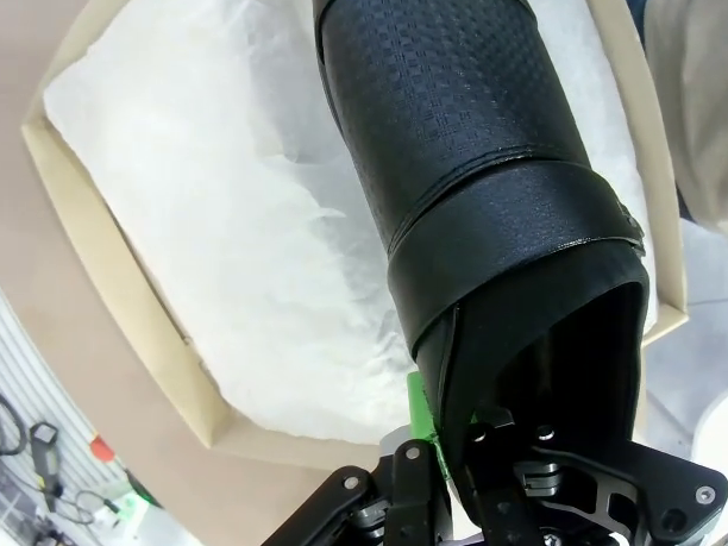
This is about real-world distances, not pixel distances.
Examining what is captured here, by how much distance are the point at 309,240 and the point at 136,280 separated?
0.199 meters

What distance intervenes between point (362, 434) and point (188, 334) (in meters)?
0.190

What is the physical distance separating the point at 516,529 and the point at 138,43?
0.966ft

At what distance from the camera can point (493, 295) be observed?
85mm

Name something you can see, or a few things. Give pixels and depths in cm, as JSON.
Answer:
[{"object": "shoe", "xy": [456, 143], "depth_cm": 9.5}, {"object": "white tissue paper", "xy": [240, 226], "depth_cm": 24.4}]

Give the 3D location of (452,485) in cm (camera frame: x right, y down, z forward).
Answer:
(2.3, 5.4, 10.0)

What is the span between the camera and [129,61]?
8.92 inches

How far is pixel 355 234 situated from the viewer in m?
0.220

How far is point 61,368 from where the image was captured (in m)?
0.387

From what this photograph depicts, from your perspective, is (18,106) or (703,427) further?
(703,427)

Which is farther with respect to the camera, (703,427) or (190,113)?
(703,427)

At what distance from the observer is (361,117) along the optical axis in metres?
0.111

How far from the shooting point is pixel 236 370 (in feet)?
1.096

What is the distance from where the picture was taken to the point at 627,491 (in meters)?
0.074

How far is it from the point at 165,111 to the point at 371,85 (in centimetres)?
18.4

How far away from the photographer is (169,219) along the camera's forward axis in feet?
0.930

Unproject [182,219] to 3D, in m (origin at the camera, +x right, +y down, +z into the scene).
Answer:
(-0.123, -0.037, 0.274)

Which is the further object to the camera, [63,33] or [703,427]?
[703,427]
